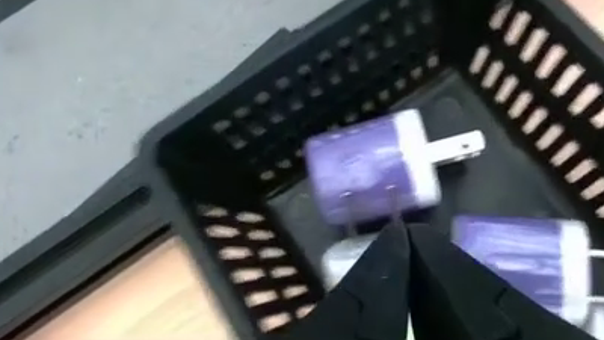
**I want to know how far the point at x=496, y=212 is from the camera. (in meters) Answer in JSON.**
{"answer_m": 0.148}

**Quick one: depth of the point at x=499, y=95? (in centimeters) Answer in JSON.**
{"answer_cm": 15.3}

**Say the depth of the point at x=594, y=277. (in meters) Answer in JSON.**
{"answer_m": 0.137}

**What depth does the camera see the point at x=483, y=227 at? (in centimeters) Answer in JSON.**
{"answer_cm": 12.2}

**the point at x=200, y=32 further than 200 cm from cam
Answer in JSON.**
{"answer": false}

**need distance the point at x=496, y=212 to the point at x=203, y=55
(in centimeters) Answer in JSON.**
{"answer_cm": 82.4}

